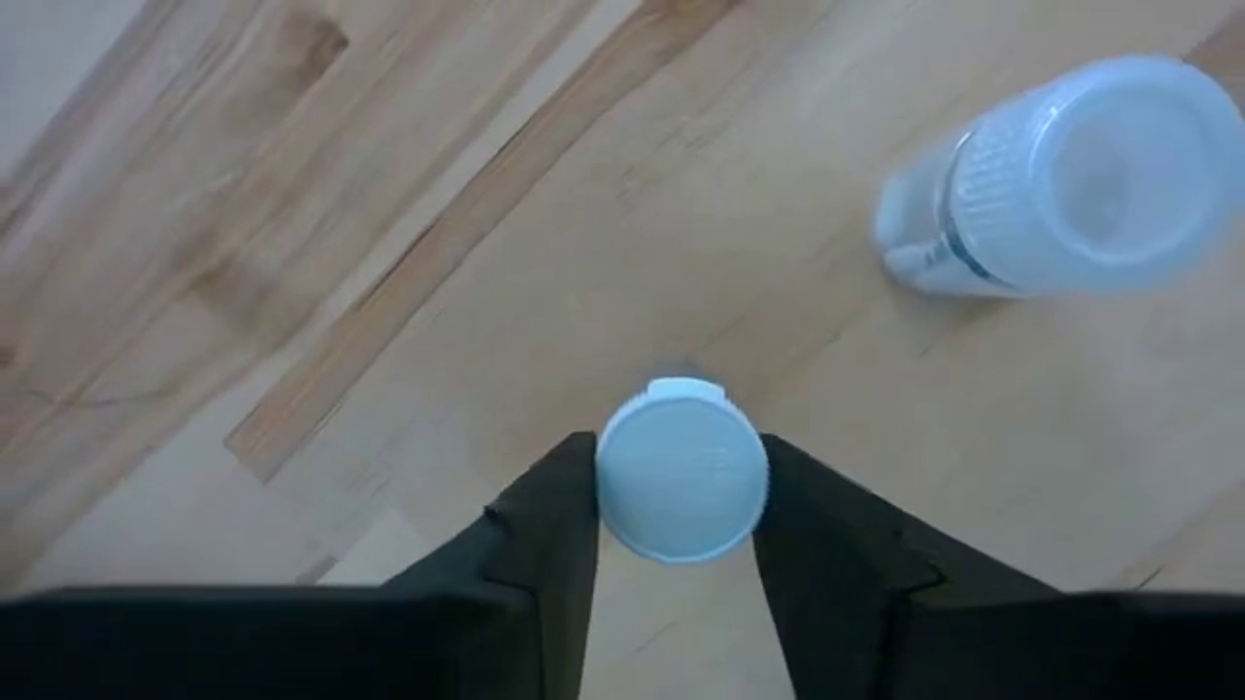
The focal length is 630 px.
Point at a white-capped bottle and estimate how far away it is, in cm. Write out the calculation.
Pixel: (1074, 195)
Edge pixels: (1021, 96), (1107, 288)
Span in pixels = √((1107 − 1021)² + (288 − 96)²) = 210 px
Physical span ≈ 3.0 cm
Depth = focal length × physical span ÷ span in pixels = 630 × 3.0 ÷ 210 = 9.0 cm
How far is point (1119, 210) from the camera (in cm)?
8.8
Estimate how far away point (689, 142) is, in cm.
15.2
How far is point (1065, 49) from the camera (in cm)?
14.2
